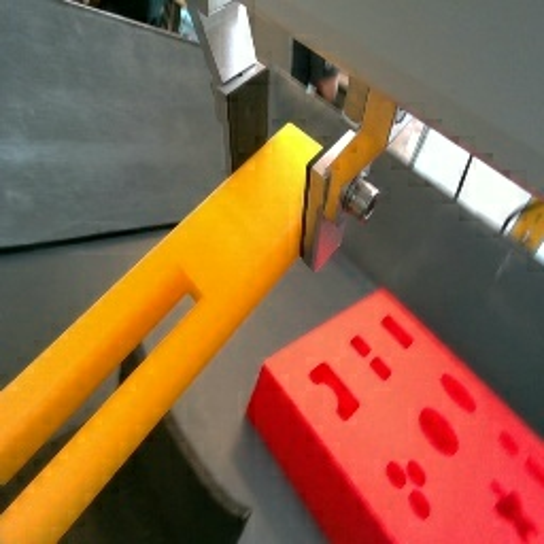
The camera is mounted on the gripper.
- From the camera, how far is the point at 130,285?
- 4.6 inches
- What's the camera depth reading for the point at 394,449?
- 10.2 inches
- Tell me how far into the scene the point at 423,183 sits, measured from the camera.
- 19.6 inches
